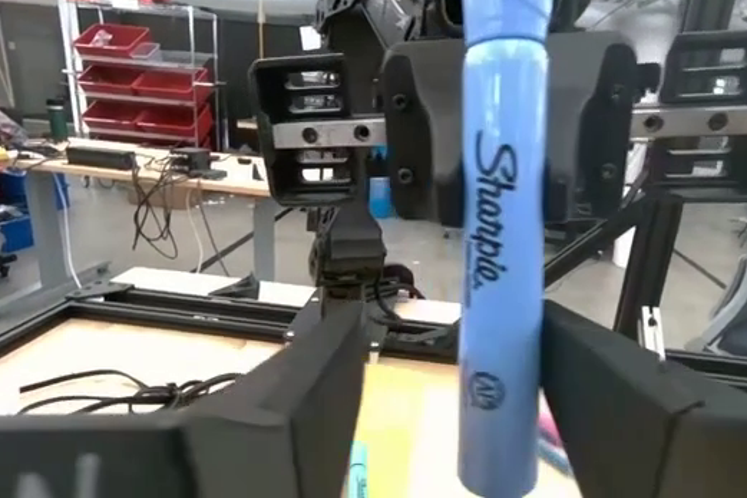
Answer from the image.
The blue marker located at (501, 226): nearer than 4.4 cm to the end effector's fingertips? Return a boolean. True
